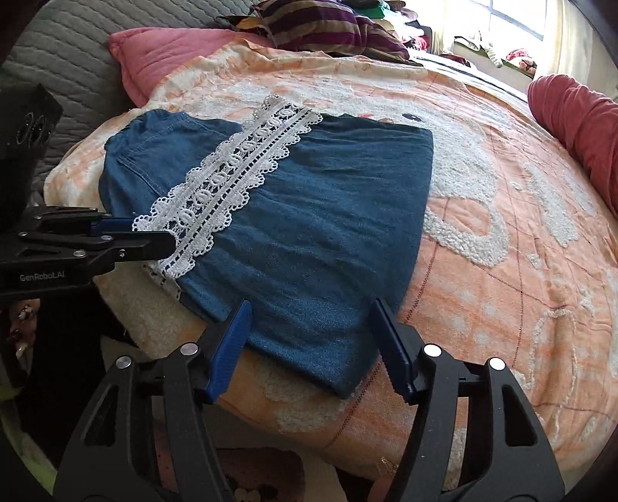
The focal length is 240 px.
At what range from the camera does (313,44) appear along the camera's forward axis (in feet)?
1.75

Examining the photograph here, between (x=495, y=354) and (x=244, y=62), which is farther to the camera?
(x=244, y=62)

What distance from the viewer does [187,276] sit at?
0.13 metres

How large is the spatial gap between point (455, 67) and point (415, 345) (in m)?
1.44

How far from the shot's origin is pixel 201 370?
0.220 ft

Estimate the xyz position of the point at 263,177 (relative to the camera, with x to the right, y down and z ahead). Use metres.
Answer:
(-0.033, -0.051, 0.167)

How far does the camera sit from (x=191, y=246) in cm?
13.7

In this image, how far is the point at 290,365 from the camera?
0.10 meters

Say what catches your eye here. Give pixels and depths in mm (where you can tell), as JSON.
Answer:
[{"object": "striped pillow", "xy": [324, 30]}, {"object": "orange blanket", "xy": [502, 201], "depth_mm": 181}]

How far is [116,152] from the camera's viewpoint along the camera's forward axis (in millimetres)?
176

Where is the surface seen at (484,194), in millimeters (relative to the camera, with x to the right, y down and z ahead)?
(175, -51, 185)

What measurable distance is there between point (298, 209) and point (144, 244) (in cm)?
9.8

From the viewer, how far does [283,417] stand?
0.10 meters

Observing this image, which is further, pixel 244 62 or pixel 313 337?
pixel 244 62

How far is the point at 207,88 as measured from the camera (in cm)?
43.4

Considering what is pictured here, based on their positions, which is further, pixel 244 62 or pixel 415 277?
pixel 244 62

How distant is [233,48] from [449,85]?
1.951ft

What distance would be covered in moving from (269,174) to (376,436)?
0.588ft
